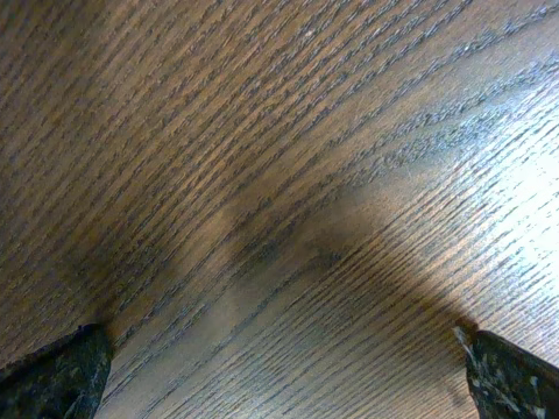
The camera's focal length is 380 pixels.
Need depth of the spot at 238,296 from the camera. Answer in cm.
Roughly 9.6 centimeters.
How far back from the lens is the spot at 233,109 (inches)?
Close to 3.3 inches.
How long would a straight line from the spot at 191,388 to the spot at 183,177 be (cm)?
approx 6.0 centimeters
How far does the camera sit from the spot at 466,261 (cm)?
It's roughly 9.1 centimeters from the lens.
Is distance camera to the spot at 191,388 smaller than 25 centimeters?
Yes
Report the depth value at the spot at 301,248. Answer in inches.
Estimated at 3.6 inches.
